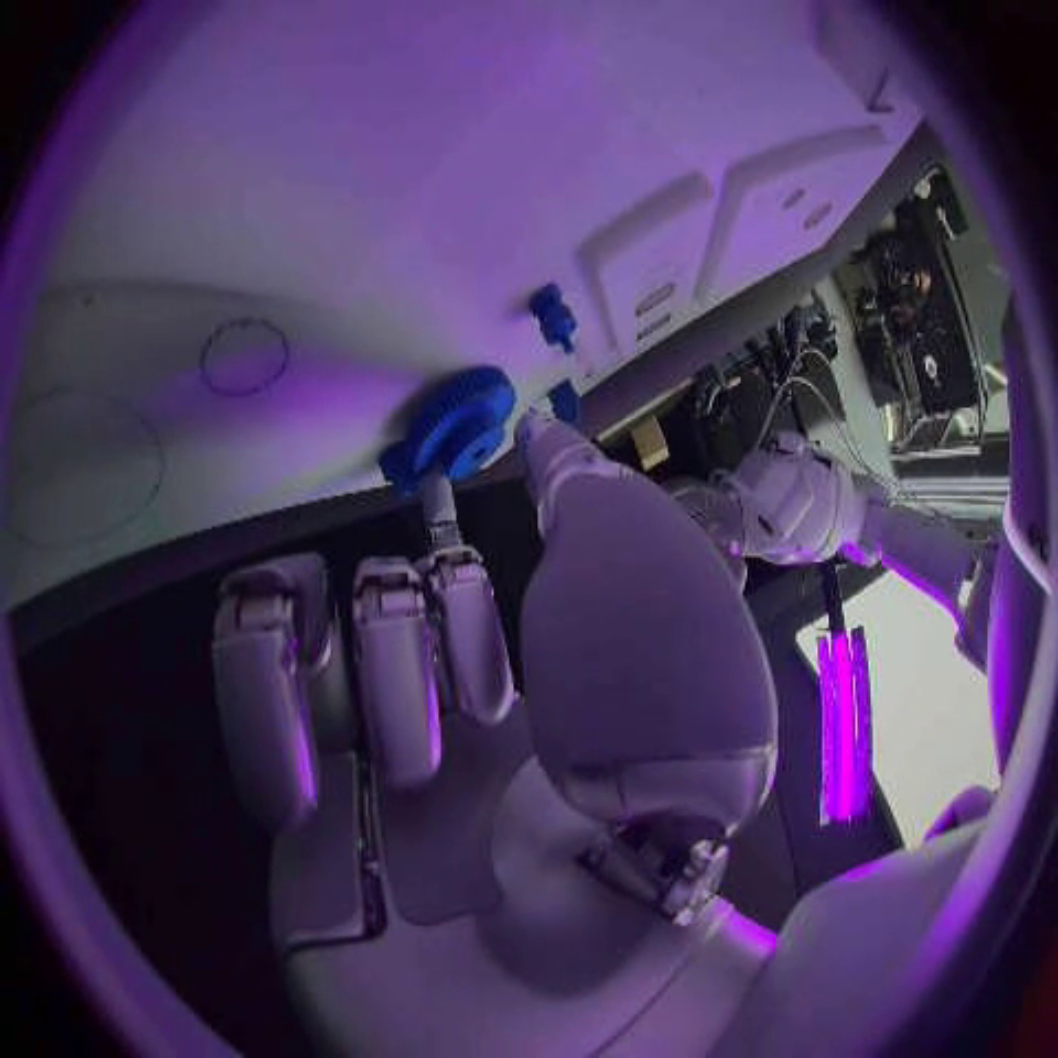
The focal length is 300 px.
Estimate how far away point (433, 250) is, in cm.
6.0
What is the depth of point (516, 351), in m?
0.132
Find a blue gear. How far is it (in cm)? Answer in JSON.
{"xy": [457, 428], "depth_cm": 13.5}
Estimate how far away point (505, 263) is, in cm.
7.7
